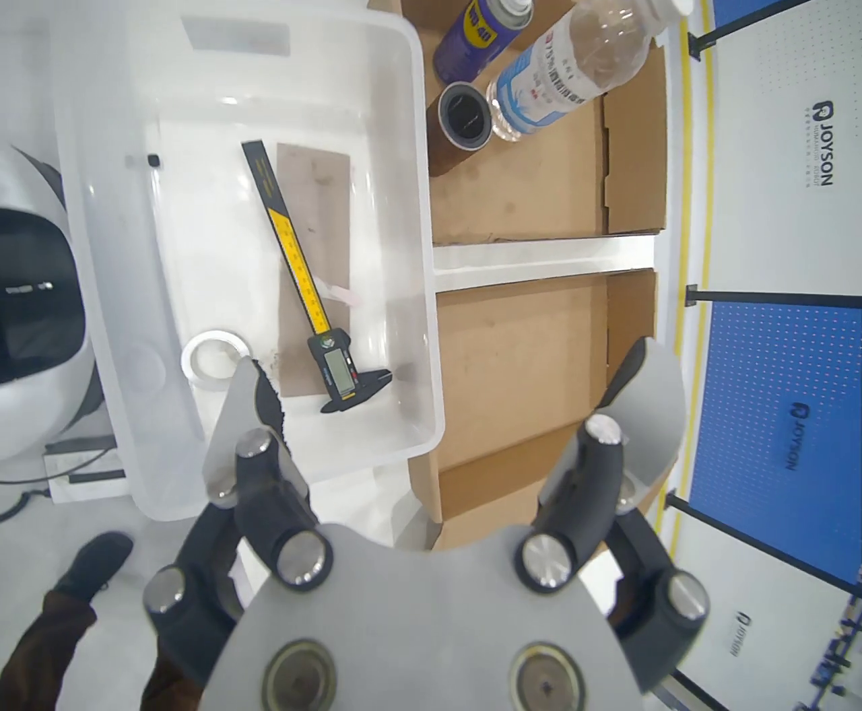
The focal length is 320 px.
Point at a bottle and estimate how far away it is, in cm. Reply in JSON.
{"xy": [597, 48], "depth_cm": 21.3}
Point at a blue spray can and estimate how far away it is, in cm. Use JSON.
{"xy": [486, 28], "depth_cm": 23.0}
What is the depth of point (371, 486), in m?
0.34
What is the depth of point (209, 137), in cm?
23.5
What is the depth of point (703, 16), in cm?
164.9
